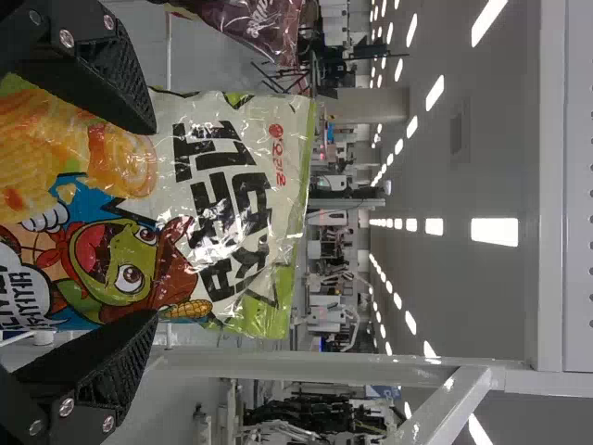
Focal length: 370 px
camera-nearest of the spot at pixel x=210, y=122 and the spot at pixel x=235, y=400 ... the spot at pixel x=210, y=122
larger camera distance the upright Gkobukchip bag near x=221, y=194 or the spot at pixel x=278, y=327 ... the spot at pixel x=278, y=327
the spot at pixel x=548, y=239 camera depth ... 224 mm
